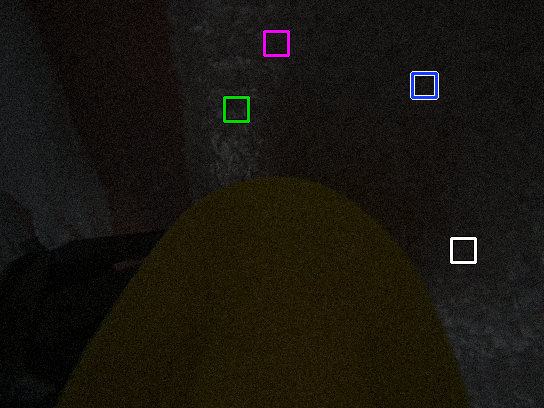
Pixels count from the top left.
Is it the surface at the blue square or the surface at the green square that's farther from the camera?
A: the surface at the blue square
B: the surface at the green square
B
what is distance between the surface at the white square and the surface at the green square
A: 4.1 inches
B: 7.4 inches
A
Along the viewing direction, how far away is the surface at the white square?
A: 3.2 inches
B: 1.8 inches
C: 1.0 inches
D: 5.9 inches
A
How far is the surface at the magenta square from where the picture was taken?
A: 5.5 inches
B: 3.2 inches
B
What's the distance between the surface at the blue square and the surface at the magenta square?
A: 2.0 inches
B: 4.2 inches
A
